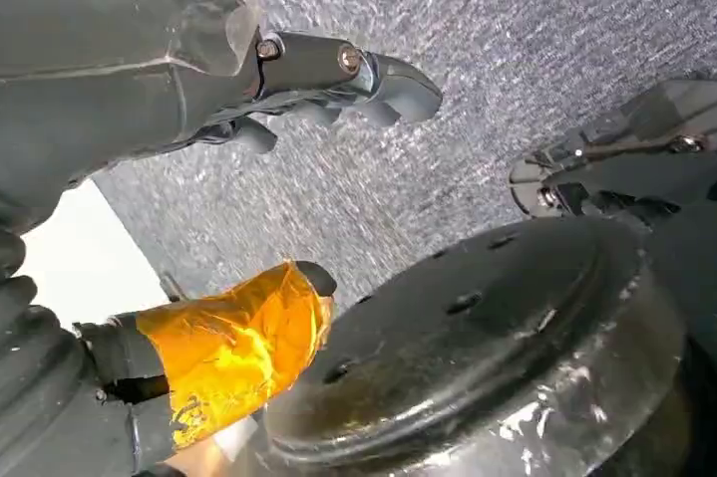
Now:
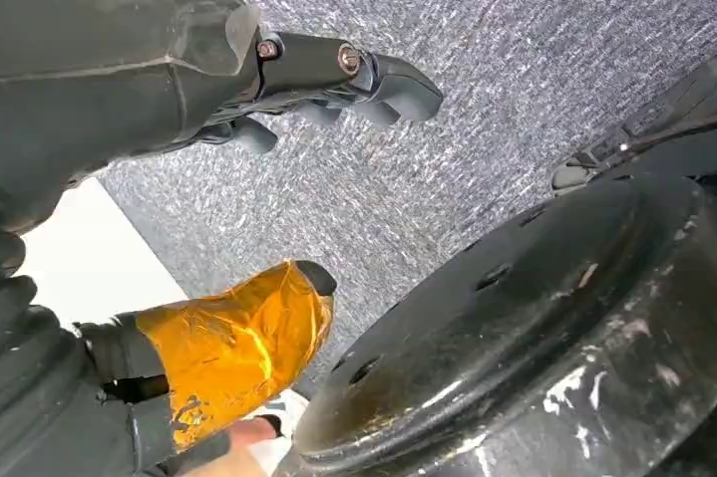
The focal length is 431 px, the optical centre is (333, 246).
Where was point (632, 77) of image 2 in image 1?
[596, 86]
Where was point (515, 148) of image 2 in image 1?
[480, 139]
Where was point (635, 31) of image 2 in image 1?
[606, 42]
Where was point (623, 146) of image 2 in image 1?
[578, 152]
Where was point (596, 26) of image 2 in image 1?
[572, 31]
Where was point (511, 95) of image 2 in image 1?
[483, 85]
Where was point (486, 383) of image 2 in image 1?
[453, 405]
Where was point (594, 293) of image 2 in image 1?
[550, 336]
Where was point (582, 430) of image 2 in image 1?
[528, 453]
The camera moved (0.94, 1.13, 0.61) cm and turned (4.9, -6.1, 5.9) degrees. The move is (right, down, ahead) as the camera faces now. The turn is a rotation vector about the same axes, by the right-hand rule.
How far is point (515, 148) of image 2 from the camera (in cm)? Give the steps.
Match in image 1: (480, 139)
Lens distortion: small
With the camera's turn undone = (480, 139) rotated by (-4.9, 6.1, -5.9) degrees = (519, 157)
Shift in y = 157 - 148 = 9 px, too small to triangulate
Depth by eye ≈ 67.0 cm
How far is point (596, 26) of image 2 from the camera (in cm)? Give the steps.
Match in image 1: (572, 31)
Lens distortion: small
With the camera's turn undone = (572, 31) rotated by (-4.9, 6.1, -5.9) degrees = (601, 37)
Shift in y = 37 - 26 = 11 px
Pixels from centre = 37 - 246 = -209 px
Depth = (focal length * move down - pixels from centre * move ahead) / shift = (431 * 1.13 - (-209) * 0.61) / 11 = (487.03 - (-127.49)) / 11 = 614.52 / 11 = 55.9 cm
